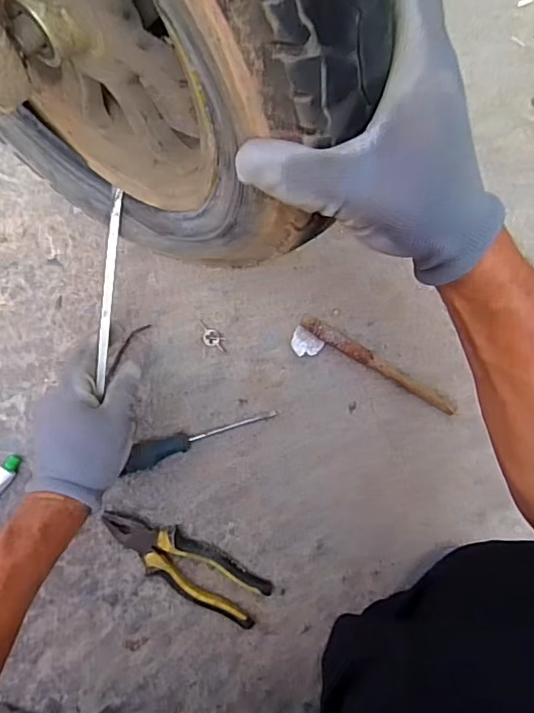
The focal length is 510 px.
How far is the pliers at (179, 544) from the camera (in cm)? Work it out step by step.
Opposite edges: (107, 528), (249, 614)
Real size parallel to the image plane ≈ 17.6 cm
Size in the image = √((249 - 107)² + (614 - 528)²) = 166 px
Depth = focal length · real size / size in the image = 510 · 17.6 / 166 = 54.1 cm
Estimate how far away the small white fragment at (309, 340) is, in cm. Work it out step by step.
Opposite edges: (293, 332), (320, 352)
Real size parallel to the image plane ≈ 3.7 cm
Size in the image = √((320 - 293)² + (352 - 332)²) = 34 px
Depth = focal length · real size / size in the image = 510 · 3.7 / 34 = 55.5 cm
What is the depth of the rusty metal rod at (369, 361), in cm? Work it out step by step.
Opposite edges: (302, 319), (456, 411)
Real size parallel to the image plane ≈ 19.7 cm
Size in the image = √((456 - 302)² + (411 - 319)²) = 179 px
Depth = focal length · real size / size in the image = 510 · 19.7 / 179 = 56.1 cm
